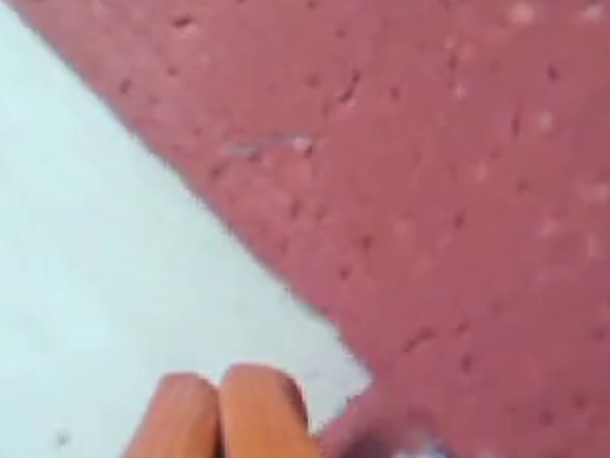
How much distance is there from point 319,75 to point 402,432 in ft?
0.140

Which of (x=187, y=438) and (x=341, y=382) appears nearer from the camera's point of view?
(x=187, y=438)

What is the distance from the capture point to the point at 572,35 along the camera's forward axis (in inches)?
4.22

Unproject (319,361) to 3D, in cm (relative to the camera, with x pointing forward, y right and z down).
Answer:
(16.8, 0.2, 2.2)

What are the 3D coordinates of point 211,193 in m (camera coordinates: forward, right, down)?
(0.116, -0.011, -0.004)

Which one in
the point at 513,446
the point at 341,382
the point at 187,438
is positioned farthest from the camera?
the point at 341,382

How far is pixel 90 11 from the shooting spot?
11.3cm

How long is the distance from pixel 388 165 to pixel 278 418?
0.031m

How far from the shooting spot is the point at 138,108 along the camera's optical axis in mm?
115

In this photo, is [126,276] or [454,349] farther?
[126,276]

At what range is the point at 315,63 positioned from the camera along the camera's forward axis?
0.365ft

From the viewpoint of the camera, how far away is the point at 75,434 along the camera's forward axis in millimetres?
177

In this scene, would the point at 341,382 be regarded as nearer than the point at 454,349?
No

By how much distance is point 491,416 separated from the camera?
117 mm

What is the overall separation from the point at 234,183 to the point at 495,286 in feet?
0.104

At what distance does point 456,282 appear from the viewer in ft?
0.375

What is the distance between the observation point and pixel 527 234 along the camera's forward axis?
11.2 cm

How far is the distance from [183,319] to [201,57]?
68 millimetres

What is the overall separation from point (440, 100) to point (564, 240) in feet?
0.067

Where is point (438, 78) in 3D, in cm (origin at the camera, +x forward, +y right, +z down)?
(11.0, 1.5, -1.7)

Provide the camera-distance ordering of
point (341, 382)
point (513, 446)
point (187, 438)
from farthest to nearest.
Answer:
point (341, 382) > point (513, 446) > point (187, 438)

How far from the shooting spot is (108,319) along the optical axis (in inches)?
6.76
